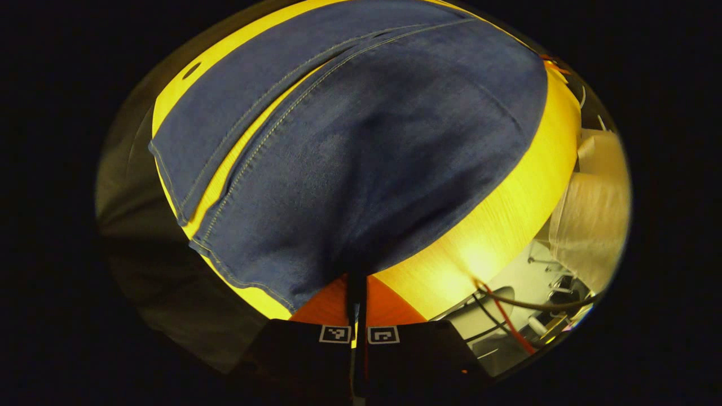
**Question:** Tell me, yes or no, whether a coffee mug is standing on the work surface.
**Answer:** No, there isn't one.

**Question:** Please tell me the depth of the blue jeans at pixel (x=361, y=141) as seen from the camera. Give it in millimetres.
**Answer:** The depth of the blue jeans at pixel (x=361, y=141) is 141 mm.

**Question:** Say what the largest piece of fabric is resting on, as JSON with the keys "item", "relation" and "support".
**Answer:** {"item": "blue denim garment", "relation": "on", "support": "yellow tabletop"}

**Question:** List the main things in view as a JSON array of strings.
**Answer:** ["blue denim garment", "yellow tabletop", "black gripper", "black-and-white square markers", "cables", "dark cloth or curtain"]

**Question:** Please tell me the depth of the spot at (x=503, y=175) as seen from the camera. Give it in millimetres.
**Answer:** The spot at (x=503, y=175) appears at a camera distance of 128 mm.

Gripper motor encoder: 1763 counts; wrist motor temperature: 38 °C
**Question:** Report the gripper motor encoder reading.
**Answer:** 1763 counts

